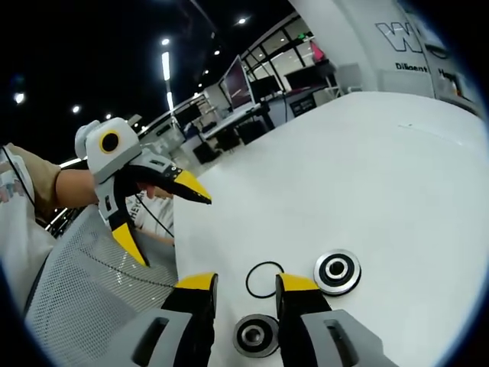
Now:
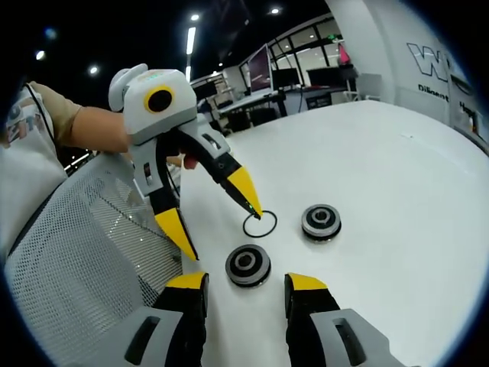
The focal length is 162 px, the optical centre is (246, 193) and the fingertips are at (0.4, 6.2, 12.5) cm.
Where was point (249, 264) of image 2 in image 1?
[258, 340]
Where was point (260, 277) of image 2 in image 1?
[271, 352]
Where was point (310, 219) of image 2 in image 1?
[324, 275]
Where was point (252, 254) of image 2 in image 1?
[260, 327]
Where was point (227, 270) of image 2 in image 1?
[235, 345]
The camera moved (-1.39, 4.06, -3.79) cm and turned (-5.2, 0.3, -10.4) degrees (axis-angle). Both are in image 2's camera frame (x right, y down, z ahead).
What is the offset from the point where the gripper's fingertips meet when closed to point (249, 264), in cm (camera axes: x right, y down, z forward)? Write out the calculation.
Same point in image 1: (258, 340)
Lens distortion: too large to triangulate
Estimated depth ≈ 13.3 cm
Right of the camera ≈ 0.3 cm
Down from the camera ≈ 6.3 cm
Offset = (right, down, depth) - fingertips = (0.3, 6.3, 13.3) - (0.4, 6.2, 12.5) = (-0.1, 0.1, 0.8) cm
Between the fingers? maybe
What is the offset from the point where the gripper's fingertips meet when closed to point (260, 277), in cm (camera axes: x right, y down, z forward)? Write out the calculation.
Same point in image 1: (271, 352)
Lens distortion: too large to triangulate
Estimated depth ≈ 12.5 cm
Right of the camera ≈ 1.2 cm
Down from the camera ≈ 7.2 cm
Offset = (right, down, depth) - fingertips = (1.2, 7.2, 12.5) - (0.4, 6.2, 12.5) = (0.8, 1.0, 0.0) cm
Between the fingers? maybe
